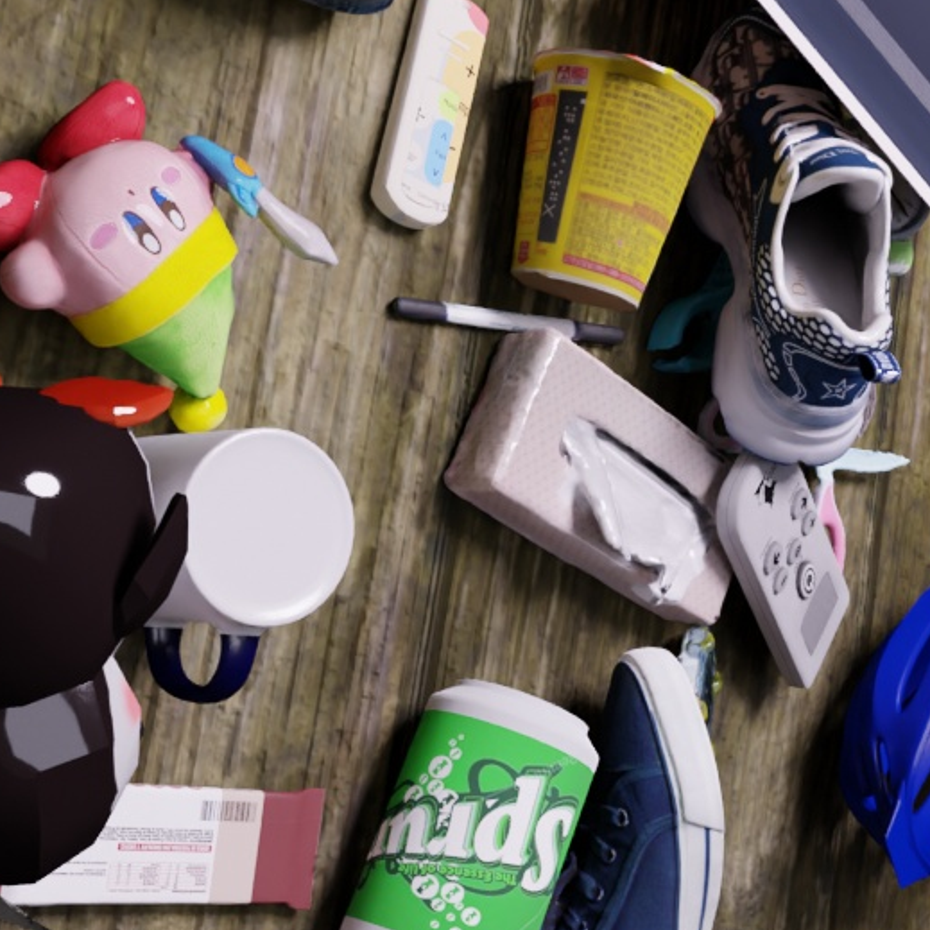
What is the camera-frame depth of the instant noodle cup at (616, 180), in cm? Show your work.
Edges: (636, 56), (556, 296)
Real span across the view: about 12.9 cm
Apparent span = sqrt((636 - 556)^2 + (296 - 56)^2) = 253 px
Focal length: about 1640 px
Depth = focal length * real span / apparent span = 1640 * 12.9 / 253 = 83.6 cm
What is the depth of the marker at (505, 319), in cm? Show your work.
Edges: (388, 306), (625, 338)
Real span across the view: about 12.3 cm
Apparent span = sqrt((625 - 388)^2 + (338 - 306)^2) = 239 px
Depth = focal length * real span / apparent span = 1640 * 12.3 / 239 = 84.4 cm
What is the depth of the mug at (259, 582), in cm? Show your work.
Edges: (224, 429), (224, 702)
Real span across the view: about 11.3 cm
Apparent span = 702 - 429 = 273 px
Depth = focal length * real span / apparent span = 1640 * 11.3 / 273 = 67.9 cm
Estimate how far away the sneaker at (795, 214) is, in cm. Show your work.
Edges: (763, 18), (784, 465)
Real span across the view: about 23.8 cm
Apparent span = sqrt((784 - 763)^2 + (465 - 18)^2) = 447 px
Depth = focal length * real span / apparent span = 1640 * 23.8 / 447 = 87.3 cm
